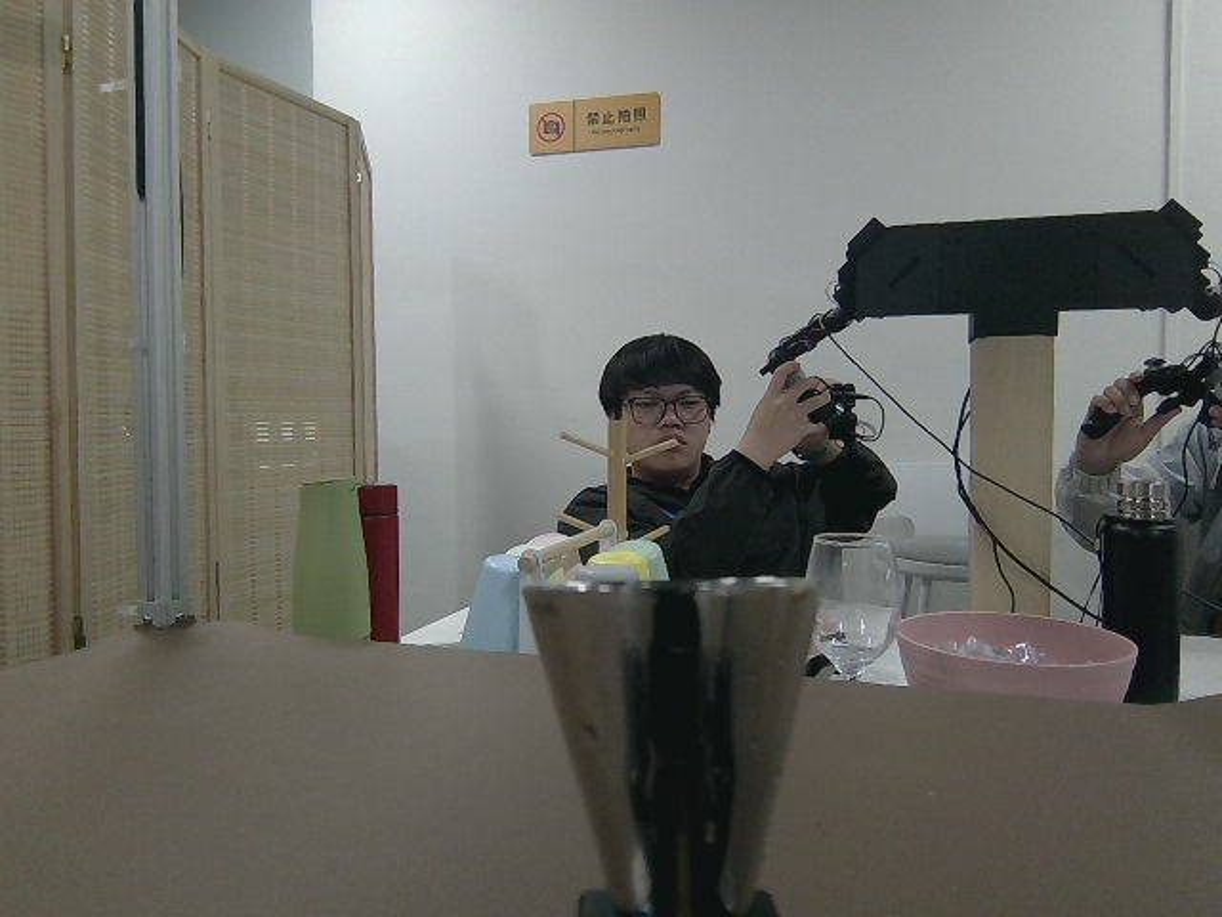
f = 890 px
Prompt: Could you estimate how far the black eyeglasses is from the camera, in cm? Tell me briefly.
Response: In camera coordinates, the black eyeglasses has a depth of 149.1 cm.

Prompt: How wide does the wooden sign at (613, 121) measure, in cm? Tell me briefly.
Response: Side to side, the width of the wooden sign at (613, 121) is about 14.8 cm.

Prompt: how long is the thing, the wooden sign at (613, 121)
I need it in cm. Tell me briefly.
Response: At full length, the wooden sign at (613, 121) measures close to 37.9 cm.

